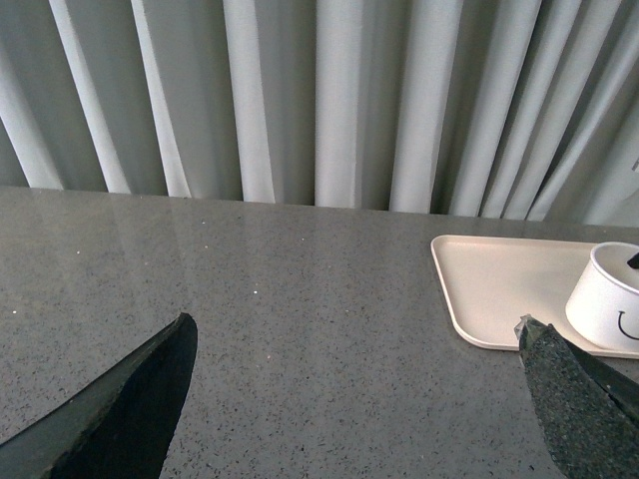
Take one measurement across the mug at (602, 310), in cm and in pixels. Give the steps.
Actual span ~ 11.2 cm
Edges: (602, 243), (602, 347)
Apparent span = 347 - 243 = 104 px
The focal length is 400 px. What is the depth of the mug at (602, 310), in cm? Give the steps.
Distance from the camera = focal length * actual span / apparent span = 400 * 11.2 / 104 = 43.1 cm
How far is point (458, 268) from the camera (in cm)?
54.1
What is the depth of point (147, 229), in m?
0.623
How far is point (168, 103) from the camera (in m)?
0.598
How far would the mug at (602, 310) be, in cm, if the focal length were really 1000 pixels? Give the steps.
Distance from the camera = focal length * actual span / apparent span = 1000 * 11.2 / 104 = 107.7 cm
